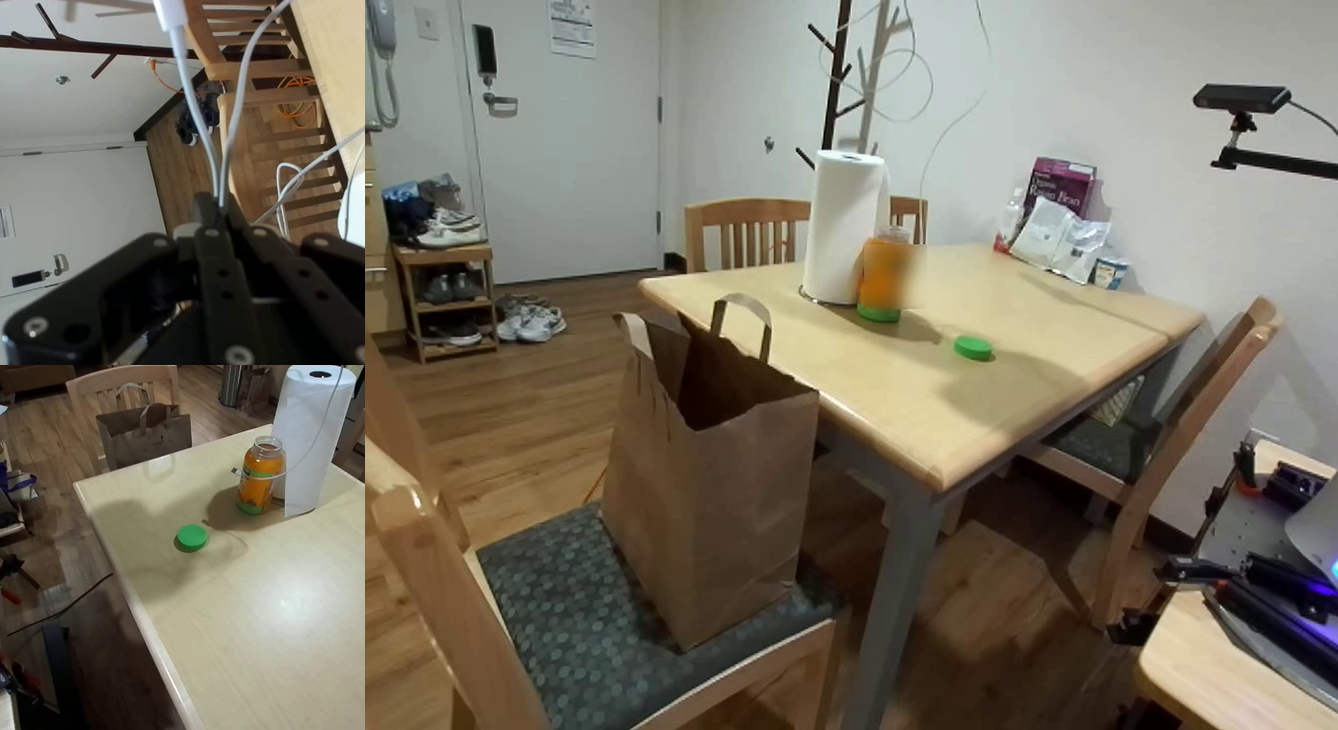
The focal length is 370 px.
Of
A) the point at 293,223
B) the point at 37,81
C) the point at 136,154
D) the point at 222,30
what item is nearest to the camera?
the point at 293,223

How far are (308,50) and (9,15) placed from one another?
1.087 meters

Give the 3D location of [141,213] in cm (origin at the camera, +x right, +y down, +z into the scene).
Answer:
(-32.1, 24.0, 283.8)

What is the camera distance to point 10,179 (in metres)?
2.403

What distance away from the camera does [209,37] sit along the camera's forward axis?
0.975 meters

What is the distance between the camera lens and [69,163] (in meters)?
2.660

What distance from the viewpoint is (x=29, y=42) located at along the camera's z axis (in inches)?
58.40

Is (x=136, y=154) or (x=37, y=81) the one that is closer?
(x=37, y=81)

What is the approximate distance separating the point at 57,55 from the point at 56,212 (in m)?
1.166

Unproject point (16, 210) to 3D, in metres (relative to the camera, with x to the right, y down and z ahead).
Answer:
(-1.092, 0.181, 2.352)

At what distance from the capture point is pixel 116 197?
2.766 metres

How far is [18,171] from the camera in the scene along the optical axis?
8.027 ft

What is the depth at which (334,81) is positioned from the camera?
78.7 centimetres

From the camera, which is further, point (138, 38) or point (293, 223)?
point (138, 38)

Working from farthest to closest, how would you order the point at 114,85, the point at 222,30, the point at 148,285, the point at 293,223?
the point at 114,85 > the point at 222,30 > the point at 293,223 > the point at 148,285

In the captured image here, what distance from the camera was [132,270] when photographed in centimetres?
10.6

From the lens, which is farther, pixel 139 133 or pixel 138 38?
pixel 139 133

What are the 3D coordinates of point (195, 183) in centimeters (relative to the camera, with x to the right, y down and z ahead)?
(8.1, 0.9, 256.6)

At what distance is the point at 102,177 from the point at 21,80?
1.073 meters

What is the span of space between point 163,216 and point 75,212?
0.715m

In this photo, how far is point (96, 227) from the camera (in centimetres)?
261.3

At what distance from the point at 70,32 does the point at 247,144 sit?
1.001 meters

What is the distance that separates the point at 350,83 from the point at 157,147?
2.212 meters
